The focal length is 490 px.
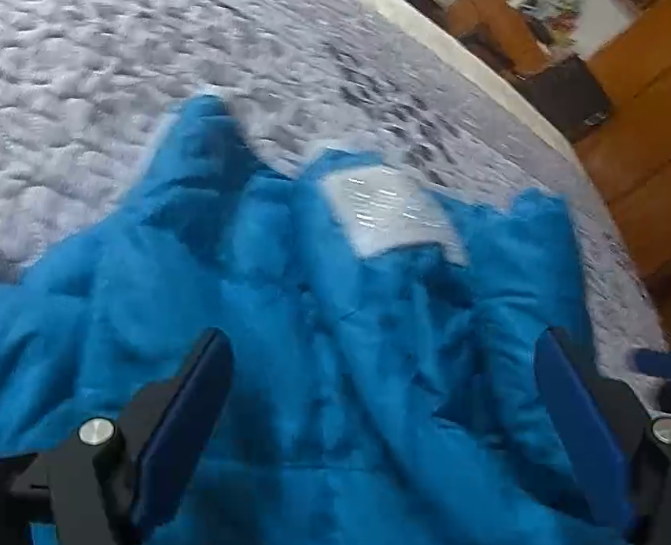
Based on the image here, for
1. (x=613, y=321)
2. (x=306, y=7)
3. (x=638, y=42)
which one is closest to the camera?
(x=306, y=7)

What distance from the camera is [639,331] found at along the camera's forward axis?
0.67 m

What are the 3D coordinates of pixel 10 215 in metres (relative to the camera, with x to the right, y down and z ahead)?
(-0.137, -0.019, 0.169)

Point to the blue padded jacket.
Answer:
[320,404]

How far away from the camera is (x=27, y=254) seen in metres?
0.17

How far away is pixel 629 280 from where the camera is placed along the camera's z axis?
2.522ft

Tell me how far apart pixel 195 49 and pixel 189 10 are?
47 millimetres

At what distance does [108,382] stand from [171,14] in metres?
0.28

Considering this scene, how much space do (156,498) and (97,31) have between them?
277mm

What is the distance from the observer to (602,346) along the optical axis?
1.716 feet

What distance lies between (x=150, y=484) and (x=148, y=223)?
0.11m

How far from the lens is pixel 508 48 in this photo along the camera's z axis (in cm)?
234.6

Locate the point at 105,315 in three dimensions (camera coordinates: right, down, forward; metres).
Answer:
(-0.071, 0.015, 0.137)

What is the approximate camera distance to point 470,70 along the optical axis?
28.82 inches

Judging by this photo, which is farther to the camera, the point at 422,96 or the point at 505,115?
the point at 505,115

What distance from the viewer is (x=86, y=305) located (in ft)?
0.46

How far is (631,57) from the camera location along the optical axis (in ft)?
5.73

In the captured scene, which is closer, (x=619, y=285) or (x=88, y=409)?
(x=88, y=409)
